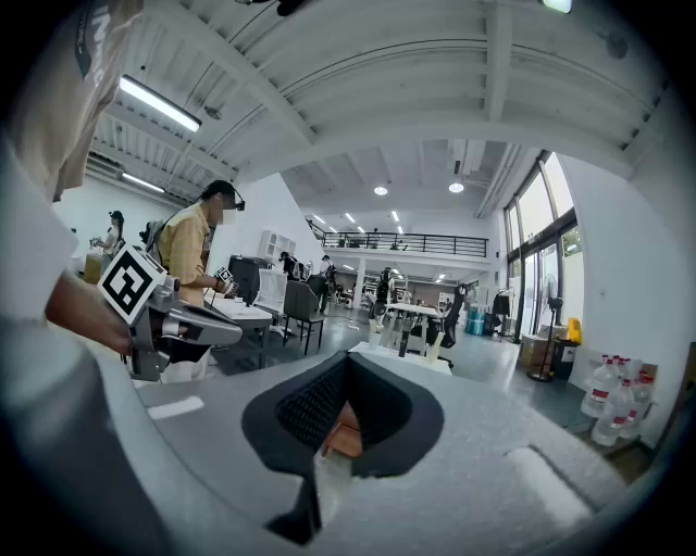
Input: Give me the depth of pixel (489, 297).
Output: about 4598 millimetres
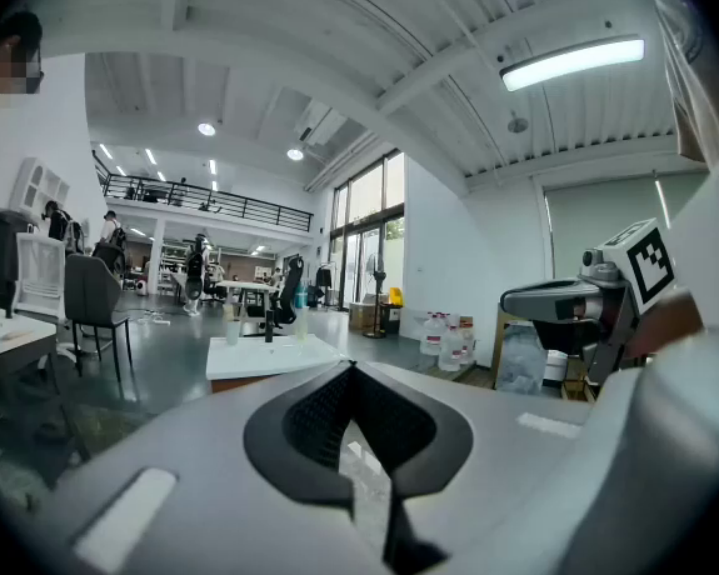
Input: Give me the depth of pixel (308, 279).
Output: about 6708 millimetres
